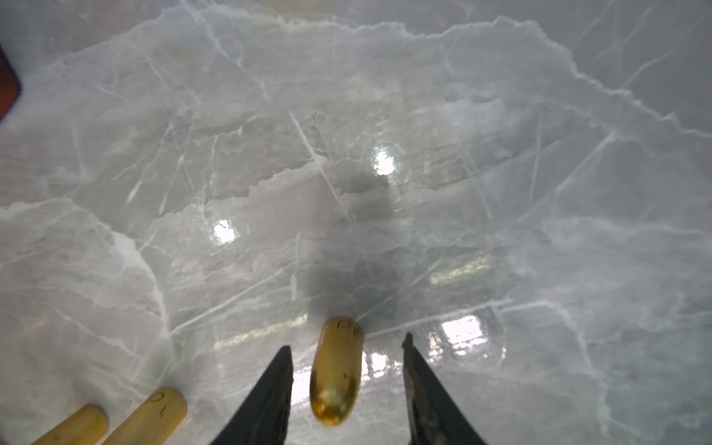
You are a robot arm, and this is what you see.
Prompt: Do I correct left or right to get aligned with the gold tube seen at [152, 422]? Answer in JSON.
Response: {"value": "left"}

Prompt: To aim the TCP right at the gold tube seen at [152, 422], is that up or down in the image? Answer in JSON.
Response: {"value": "down"}

